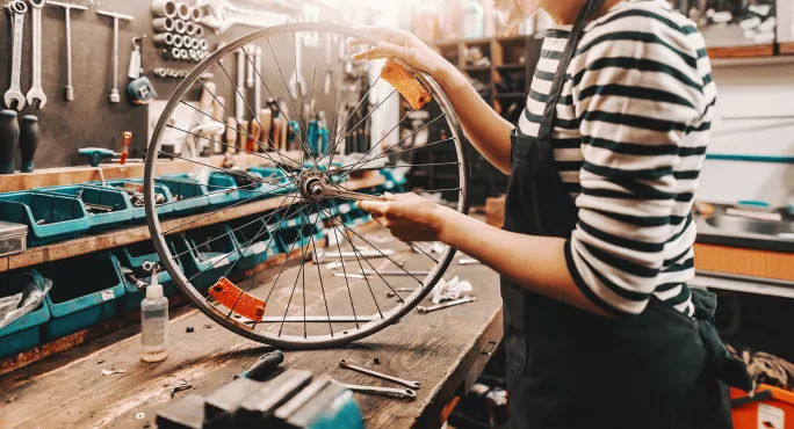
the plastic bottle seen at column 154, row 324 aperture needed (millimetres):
45
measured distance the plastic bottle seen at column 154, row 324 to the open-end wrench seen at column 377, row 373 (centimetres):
39.4
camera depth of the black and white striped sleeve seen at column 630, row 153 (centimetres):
76.9
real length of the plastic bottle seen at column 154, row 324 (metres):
0.148
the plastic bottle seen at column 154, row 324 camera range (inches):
47.0
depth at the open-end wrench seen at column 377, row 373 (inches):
44.2
